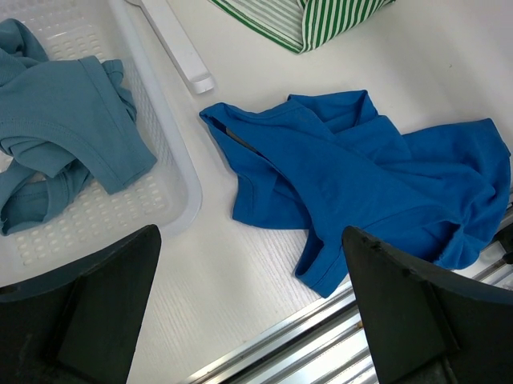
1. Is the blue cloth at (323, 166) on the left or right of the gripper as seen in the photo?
Right
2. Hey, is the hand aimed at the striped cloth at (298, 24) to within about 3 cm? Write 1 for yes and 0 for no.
0
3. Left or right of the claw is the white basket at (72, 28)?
Left
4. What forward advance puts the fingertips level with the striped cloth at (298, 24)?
38.9 cm
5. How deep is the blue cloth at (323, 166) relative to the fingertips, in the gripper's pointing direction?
17.8 cm
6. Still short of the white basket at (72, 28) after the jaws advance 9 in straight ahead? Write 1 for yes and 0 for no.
1
